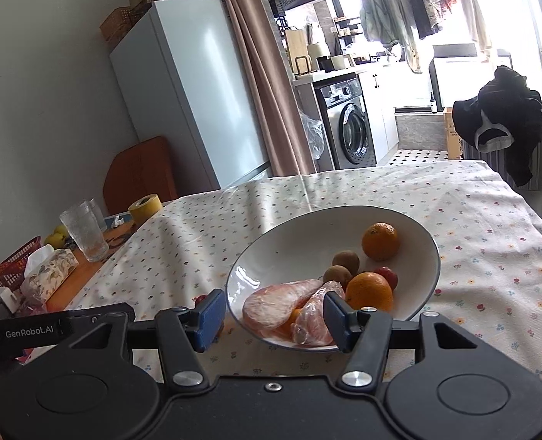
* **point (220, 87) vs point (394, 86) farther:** point (394, 86)
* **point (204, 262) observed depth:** 39 centimetres
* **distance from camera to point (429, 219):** 33 centimetres
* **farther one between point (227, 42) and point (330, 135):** point (330, 135)
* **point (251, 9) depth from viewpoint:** 108 centimetres
